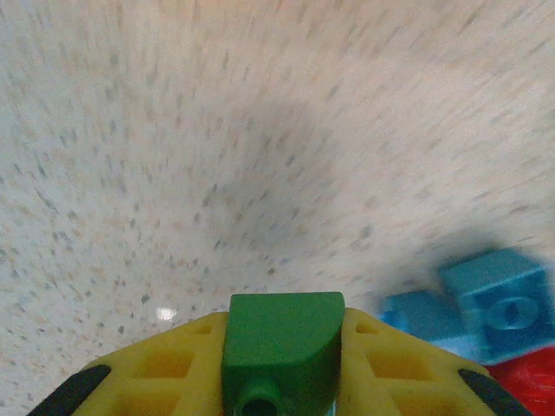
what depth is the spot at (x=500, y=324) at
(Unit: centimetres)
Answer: 12.1 centimeters
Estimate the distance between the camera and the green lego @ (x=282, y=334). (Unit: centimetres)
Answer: 8.0 centimeters
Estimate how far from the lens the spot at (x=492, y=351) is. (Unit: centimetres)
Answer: 12.3 centimeters
